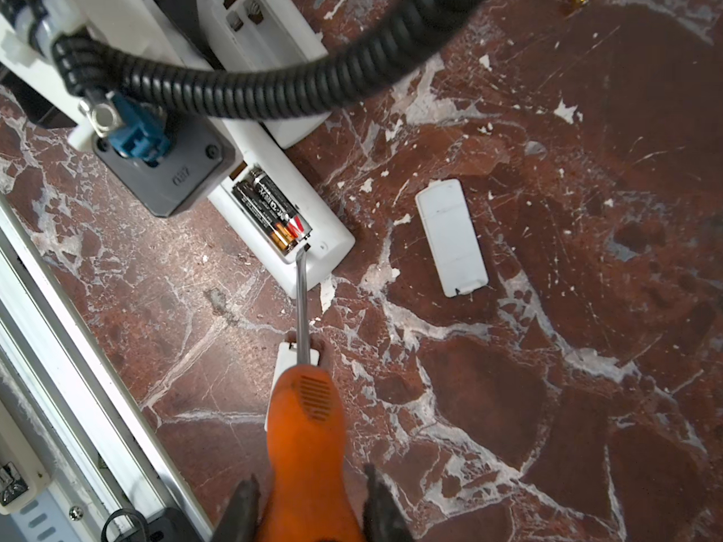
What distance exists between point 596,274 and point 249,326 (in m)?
0.203

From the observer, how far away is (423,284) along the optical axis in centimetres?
23.5

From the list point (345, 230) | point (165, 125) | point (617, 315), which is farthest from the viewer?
point (617, 315)

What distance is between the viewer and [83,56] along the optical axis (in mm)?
81

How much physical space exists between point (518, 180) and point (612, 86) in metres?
0.063

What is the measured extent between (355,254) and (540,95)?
0.421ft

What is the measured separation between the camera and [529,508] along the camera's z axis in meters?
0.248

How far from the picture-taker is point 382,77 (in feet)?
0.221

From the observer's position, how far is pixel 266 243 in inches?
8.32

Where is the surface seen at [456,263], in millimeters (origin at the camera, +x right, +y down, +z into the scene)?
(52, -4, 231)

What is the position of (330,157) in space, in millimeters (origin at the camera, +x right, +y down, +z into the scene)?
(-20, -62, 227)

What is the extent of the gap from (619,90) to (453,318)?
0.142m

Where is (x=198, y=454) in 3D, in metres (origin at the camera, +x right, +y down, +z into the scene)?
(-0.111, 0.116, 0.243)

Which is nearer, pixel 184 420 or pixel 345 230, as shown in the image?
pixel 345 230

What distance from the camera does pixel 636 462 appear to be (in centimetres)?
24.6

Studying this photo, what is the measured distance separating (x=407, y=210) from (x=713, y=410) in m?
0.199

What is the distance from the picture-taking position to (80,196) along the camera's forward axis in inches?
8.91

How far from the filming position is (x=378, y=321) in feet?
0.776

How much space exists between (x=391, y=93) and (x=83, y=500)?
1.061 ft

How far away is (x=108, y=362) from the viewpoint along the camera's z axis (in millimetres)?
237

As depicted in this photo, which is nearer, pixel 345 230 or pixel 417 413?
pixel 345 230

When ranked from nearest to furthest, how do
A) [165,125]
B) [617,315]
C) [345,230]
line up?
1. [165,125]
2. [345,230]
3. [617,315]
